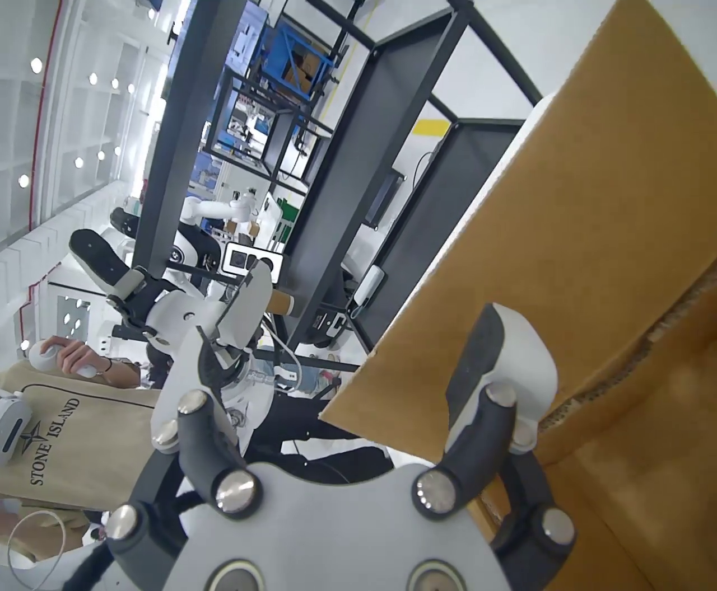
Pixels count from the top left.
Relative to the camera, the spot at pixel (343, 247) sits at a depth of 564 millimeters.
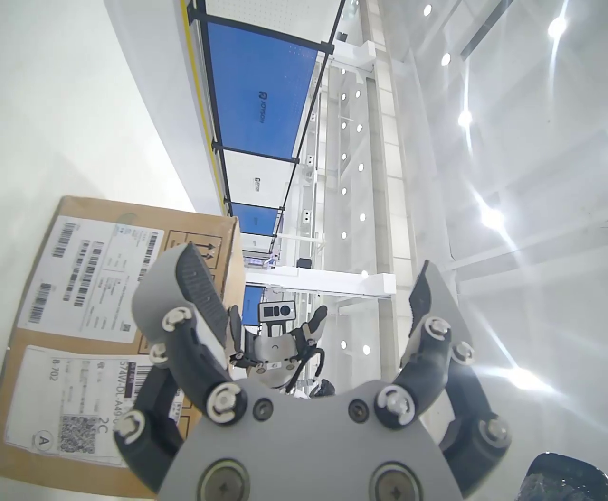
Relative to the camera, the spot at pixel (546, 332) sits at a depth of 3247 millimeters.
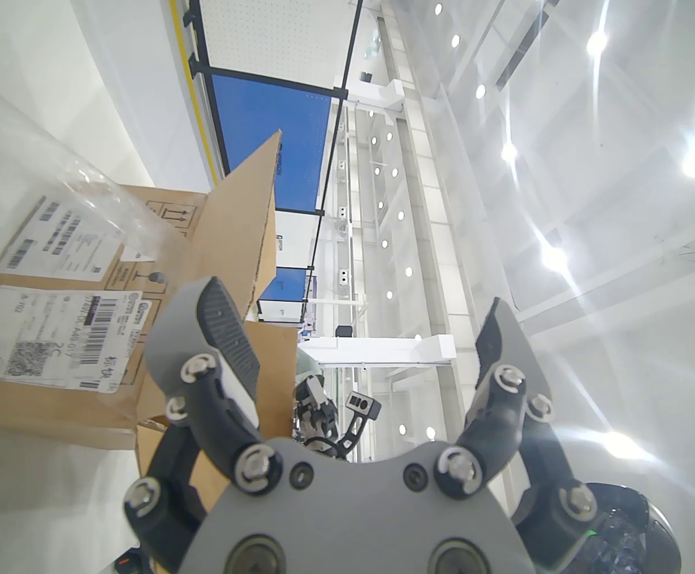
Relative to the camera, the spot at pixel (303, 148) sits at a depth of 2554 millimeters.
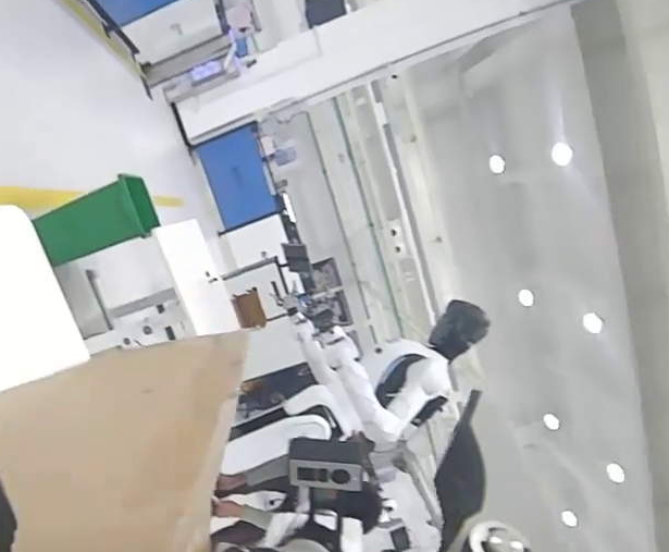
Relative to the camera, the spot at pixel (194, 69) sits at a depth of 5587 millimeters.
